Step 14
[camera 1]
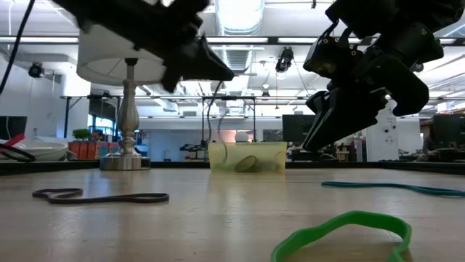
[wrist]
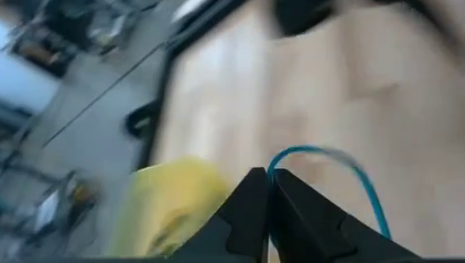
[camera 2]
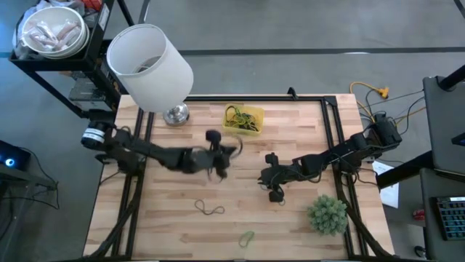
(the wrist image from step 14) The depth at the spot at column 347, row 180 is 28 cm.
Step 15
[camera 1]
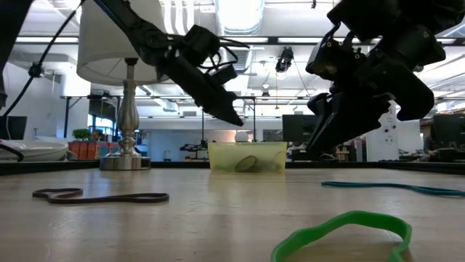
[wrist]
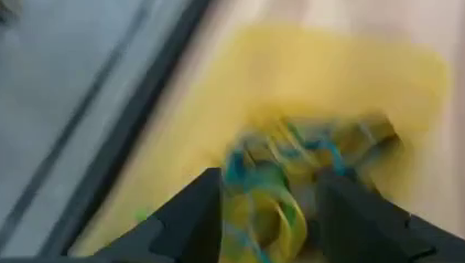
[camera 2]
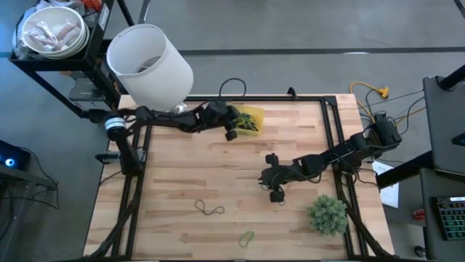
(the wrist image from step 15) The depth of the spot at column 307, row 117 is 25 cm.
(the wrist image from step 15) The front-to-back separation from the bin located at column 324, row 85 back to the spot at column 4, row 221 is 127 cm.
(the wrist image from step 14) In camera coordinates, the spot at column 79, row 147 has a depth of 383 cm.
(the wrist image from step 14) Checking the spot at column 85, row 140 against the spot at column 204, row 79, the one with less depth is the spot at column 204, row 79.
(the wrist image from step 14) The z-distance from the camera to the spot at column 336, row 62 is 34 cm.
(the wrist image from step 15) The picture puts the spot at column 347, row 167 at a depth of 19 cm.
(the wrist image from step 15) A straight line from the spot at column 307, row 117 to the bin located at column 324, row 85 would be 3 cm long.
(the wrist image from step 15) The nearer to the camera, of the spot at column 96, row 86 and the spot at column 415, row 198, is the spot at column 415, row 198.
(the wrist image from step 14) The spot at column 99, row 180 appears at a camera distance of 304 cm.
